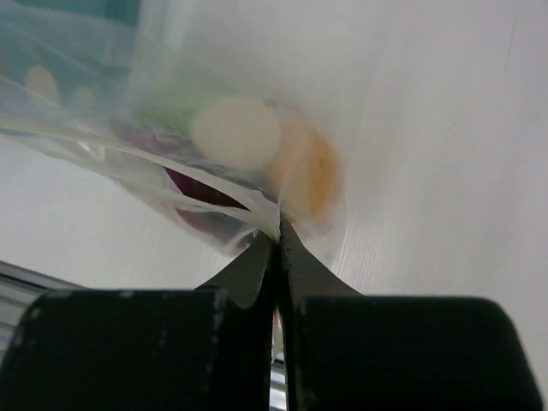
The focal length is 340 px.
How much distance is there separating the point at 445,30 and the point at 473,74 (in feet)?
0.190

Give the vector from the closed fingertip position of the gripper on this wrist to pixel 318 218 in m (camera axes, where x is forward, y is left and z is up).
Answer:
(0.214, -0.045, 0.005)

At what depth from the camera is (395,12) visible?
1.196ft

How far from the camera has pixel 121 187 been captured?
38.3cm

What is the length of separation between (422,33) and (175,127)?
29.5 centimetres

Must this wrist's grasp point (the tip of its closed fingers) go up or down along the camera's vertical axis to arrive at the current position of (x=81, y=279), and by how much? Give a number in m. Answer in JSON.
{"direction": "down", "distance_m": 0.067}

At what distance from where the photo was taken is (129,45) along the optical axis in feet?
1.267

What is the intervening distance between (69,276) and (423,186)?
41.8 cm

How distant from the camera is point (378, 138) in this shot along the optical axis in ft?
1.214

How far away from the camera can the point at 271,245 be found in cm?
11.4

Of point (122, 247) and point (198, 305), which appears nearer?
point (198, 305)

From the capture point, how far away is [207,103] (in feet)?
1.267

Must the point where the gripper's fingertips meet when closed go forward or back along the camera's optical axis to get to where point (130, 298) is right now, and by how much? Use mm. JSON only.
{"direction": "back", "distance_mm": 115}

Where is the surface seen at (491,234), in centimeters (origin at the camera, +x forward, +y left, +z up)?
(36.7, -23.7, -3.0)

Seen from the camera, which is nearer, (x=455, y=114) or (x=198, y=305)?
(x=198, y=305)

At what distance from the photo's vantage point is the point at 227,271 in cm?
9.1

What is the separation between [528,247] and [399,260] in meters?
0.143

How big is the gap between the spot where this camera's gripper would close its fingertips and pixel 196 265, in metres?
0.254

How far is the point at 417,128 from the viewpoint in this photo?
0.368m

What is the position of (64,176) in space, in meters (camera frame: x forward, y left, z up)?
(0.384, 0.247, 0.035)

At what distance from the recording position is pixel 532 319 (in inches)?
14.47

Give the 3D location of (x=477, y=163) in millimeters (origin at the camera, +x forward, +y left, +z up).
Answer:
(366, -220, 48)

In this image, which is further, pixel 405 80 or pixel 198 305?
pixel 405 80

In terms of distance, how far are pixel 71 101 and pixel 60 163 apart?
0.259 ft

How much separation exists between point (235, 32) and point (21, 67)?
260 mm
